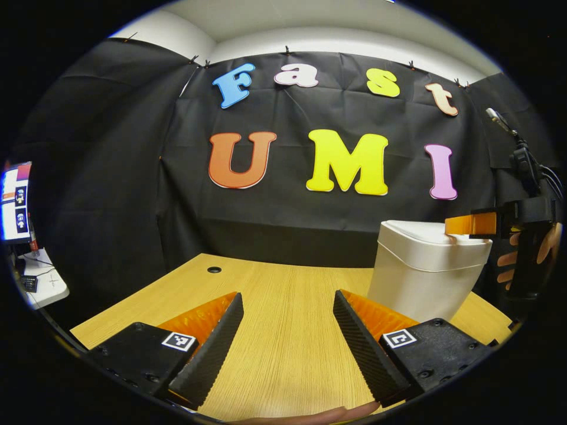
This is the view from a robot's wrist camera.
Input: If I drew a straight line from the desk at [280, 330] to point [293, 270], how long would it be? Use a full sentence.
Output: The distance from the desk at [280, 330] to point [293, 270] is 358mm.
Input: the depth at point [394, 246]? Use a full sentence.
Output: The scene depth at point [394, 246] is 278mm.
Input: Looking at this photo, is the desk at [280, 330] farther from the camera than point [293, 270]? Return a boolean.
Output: false
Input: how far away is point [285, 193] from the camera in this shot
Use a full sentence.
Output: In this image, the depth of point [285, 193] is roughly 742mm.
